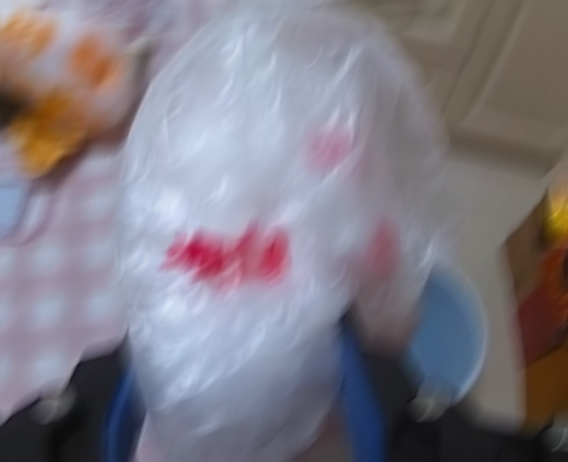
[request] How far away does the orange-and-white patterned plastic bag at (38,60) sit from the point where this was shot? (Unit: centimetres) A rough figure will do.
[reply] 17cm.
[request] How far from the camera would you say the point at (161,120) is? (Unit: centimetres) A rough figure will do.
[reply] 11cm.
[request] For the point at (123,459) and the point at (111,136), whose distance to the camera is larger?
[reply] The point at (111,136).
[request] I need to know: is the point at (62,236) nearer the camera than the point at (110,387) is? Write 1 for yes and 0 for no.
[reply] 0
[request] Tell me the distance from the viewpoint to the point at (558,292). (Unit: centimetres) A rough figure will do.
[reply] 84cm.
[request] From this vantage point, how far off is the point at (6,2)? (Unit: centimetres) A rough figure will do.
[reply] 17cm.
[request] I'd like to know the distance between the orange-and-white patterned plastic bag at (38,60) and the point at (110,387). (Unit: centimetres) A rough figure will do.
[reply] 16cm.
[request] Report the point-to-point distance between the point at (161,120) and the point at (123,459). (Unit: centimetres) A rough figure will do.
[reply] 8cm.
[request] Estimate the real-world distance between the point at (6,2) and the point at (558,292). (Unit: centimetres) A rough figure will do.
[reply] 99cm.
